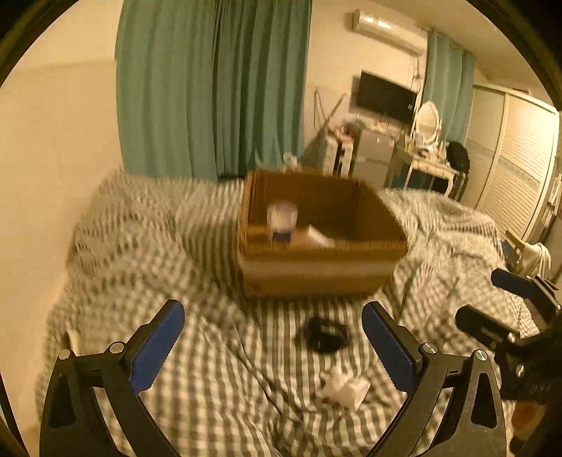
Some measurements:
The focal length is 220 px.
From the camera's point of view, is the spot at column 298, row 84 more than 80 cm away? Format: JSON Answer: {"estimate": true}
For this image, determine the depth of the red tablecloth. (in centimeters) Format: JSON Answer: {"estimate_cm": null}
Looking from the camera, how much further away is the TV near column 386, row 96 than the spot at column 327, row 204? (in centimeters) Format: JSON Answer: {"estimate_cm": 120.3}
